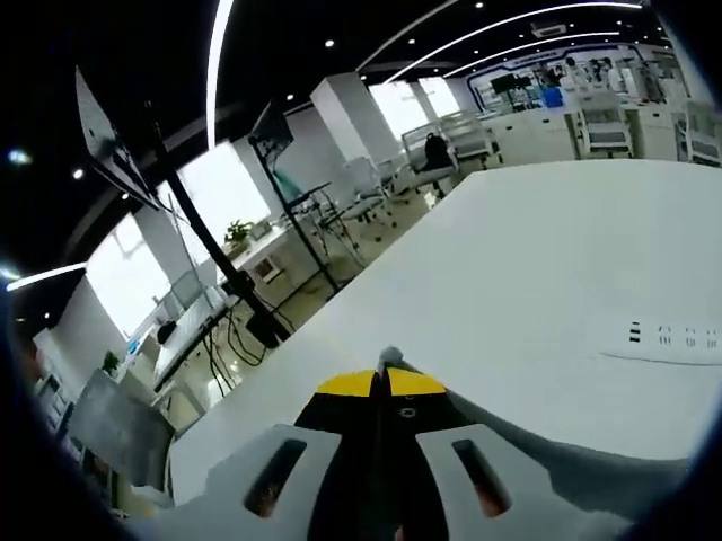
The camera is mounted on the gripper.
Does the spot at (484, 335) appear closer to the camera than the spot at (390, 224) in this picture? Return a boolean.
True
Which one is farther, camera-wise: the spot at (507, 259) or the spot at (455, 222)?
The spot at (455, 222).
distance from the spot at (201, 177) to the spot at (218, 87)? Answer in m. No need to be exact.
1.8 meters.
